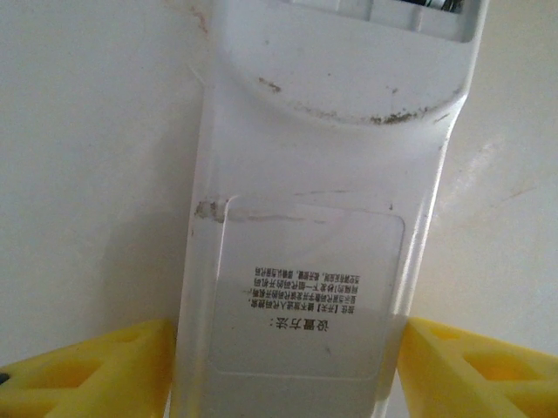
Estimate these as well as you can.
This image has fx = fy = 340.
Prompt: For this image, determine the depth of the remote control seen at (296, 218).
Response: 72 millimeters

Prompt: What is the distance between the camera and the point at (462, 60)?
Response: 68 millimeters

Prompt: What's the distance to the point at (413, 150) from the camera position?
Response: 70 millimeters

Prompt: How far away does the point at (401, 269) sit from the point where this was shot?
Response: 78 millimeters

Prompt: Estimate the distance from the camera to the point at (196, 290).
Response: 73 millimeters

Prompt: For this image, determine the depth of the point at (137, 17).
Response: 76 millimeters

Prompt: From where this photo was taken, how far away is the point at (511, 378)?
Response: 70 millimeters

